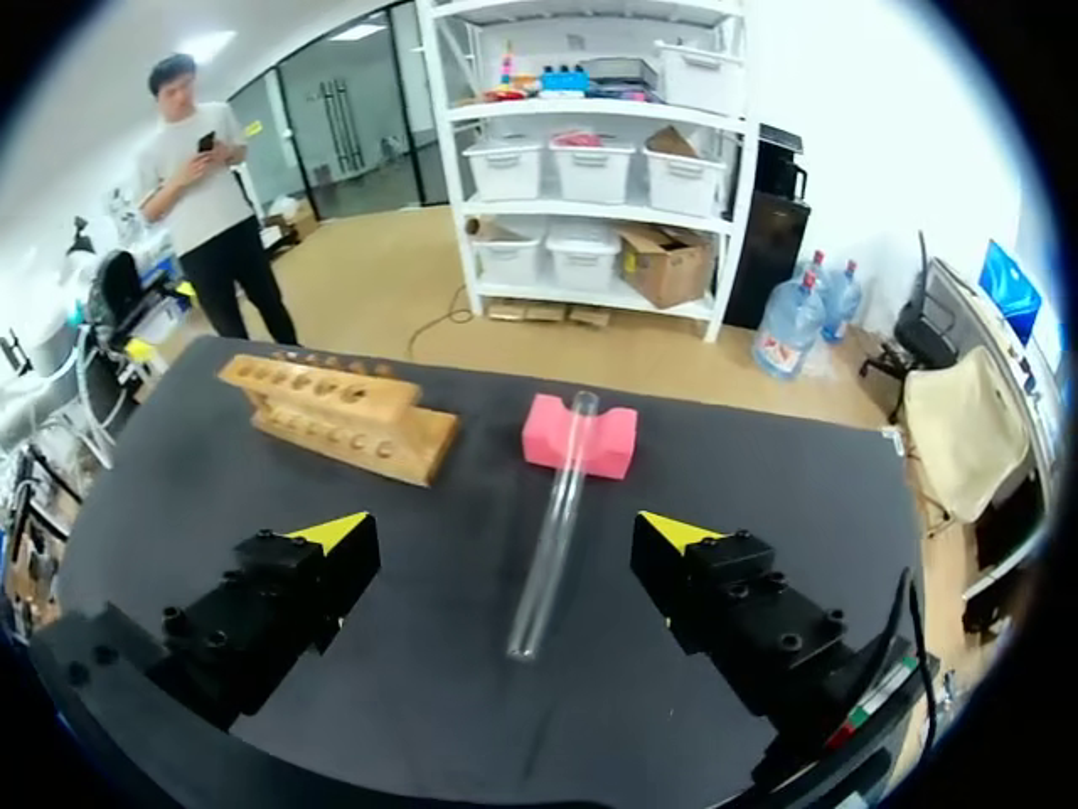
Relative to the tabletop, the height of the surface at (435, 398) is 0.000 m.
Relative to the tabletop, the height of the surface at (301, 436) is 0.015 m.
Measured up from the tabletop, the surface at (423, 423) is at 0.016 m.
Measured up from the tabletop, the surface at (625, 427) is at 0.041 m.
